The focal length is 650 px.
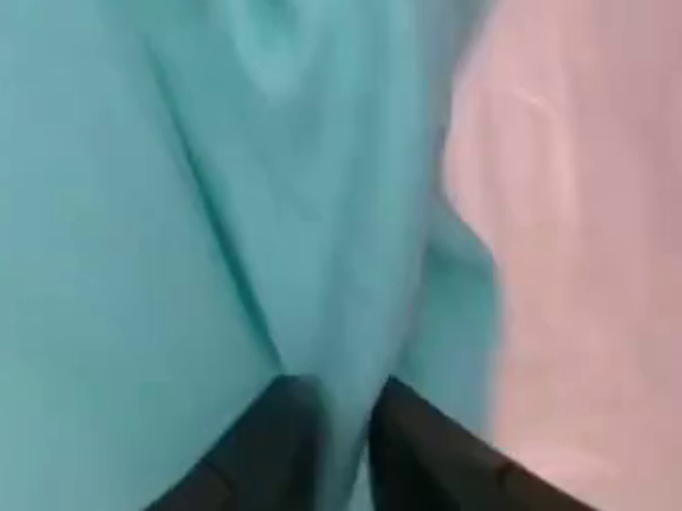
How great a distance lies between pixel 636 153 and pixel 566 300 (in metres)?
0.048

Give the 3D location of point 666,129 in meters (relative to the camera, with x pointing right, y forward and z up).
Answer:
(0.094, 0.203, 0.036)

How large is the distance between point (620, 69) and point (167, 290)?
0.147 m

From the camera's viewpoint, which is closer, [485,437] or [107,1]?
[107,1]

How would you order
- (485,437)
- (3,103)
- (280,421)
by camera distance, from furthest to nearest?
(485,437) → (3,103) → (280,421)

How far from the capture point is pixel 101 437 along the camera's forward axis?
139mm

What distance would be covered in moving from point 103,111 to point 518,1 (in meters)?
0.124

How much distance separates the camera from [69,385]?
0.452 feet

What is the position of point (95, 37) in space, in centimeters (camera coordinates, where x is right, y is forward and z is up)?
(-5.3, 13.7, 4.6)

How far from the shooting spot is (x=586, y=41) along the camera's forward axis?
20.0 cm

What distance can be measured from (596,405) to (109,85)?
0.160 metres

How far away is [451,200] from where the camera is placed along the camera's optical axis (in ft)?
0.627

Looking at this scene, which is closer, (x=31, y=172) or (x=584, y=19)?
(x=31, y=172)

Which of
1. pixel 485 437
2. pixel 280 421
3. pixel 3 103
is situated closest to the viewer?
pixel 280 421

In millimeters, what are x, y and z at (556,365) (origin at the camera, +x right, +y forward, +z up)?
(62, 196, -32)

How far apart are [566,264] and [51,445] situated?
0.485 ft

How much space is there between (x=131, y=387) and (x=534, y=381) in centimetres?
11.6

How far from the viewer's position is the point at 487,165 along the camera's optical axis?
0.637ft

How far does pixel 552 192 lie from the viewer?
7.76 inches

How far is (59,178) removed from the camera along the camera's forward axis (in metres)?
0.137

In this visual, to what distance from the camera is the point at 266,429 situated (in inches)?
3.17

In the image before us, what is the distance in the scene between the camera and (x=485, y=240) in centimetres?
19.3

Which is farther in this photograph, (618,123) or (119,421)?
(618,123)
